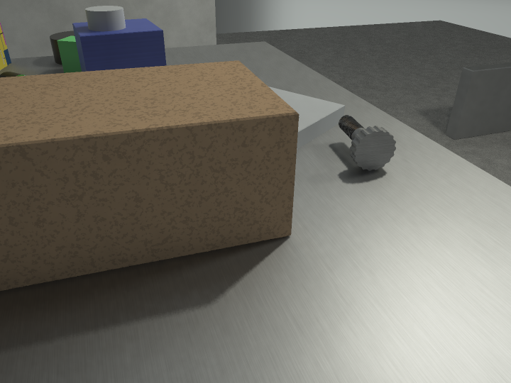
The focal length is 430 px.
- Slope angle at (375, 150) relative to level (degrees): 90
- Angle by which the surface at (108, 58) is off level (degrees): 90
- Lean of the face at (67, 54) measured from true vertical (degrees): 0
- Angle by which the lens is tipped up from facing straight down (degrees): 59
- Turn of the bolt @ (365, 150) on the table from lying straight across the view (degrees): 78
